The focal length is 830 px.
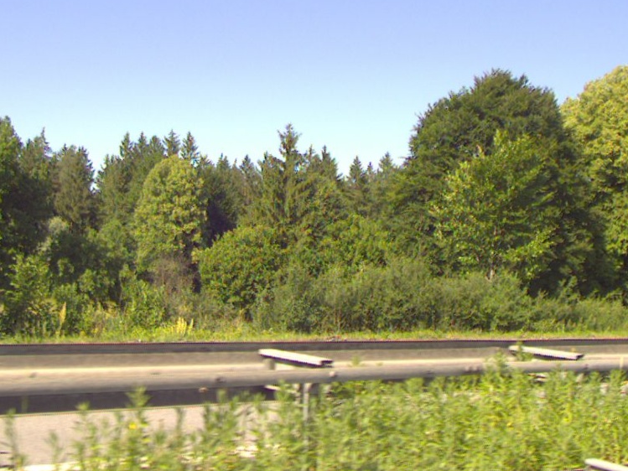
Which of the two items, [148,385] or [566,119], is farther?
[566,119]

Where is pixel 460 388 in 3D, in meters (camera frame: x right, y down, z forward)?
(0.85, 0.88, 5.01)

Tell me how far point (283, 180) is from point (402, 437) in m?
66.4

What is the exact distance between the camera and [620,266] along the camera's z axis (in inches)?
2998

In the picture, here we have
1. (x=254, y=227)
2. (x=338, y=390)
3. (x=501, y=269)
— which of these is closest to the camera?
(x=338, y=390)

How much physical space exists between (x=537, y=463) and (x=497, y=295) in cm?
2221

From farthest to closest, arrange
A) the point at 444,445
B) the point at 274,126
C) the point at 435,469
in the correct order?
1. the point at 274,126
2. the point at 444,445
3. the point at 435,469

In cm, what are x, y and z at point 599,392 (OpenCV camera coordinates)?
(163, 89, 504)

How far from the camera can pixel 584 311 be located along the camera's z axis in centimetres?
2953

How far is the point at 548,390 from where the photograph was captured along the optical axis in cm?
470

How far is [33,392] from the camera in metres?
3.53

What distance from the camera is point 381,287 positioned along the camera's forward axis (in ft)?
76.5

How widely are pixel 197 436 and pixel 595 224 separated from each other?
74840 mm

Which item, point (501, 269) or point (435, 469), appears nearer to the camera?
point (435, 469)

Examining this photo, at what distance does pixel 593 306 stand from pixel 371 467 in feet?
95.9

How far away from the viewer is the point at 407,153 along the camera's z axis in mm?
70539

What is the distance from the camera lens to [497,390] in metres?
4.63

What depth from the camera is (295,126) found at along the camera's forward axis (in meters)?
70.8

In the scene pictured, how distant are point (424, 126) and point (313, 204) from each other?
1055cm

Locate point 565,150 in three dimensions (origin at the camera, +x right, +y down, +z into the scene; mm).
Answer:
(19594, -6343, 69962)

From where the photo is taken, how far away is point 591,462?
3.82 meters

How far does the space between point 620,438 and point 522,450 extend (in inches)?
27.1

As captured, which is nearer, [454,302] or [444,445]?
[444,445]
